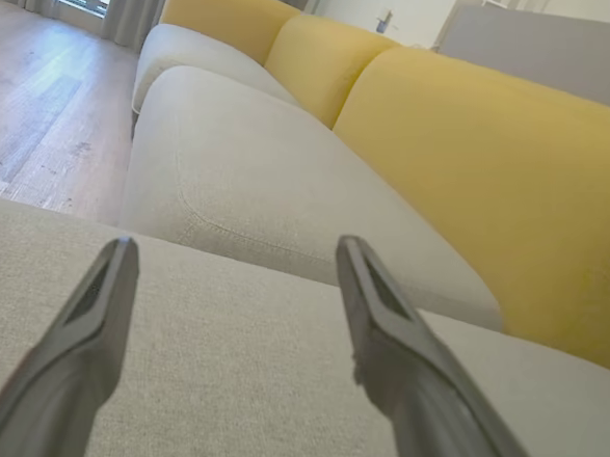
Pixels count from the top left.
1. Is the spot at pixel (x=399, y=399) further back in the scene than the spot at pixel (x=502, y=45)? Yes or no?
No.
2. How much farther from the viewer is the spot at pixel (x=501, y=243) than the spot at pixel (x=329, y=369)? No need to be exact.
Approx. 58cm.
3. Does the spot at pixel (x=270, y=315) appear closer to the camera than the spot at pixel (x=463, y=188) in this picture? Yes or no?
Yes.
4. How far off is the spot at pixel (x=563, y=450) from whoever took this picture? No need to be exact.
Approx. 41cm.
5. What distance is there between the spot at pixel (x=399, y=399) and the spot at pixel (x=463, y=188)? No need to be exact.
Approx. 104cm.
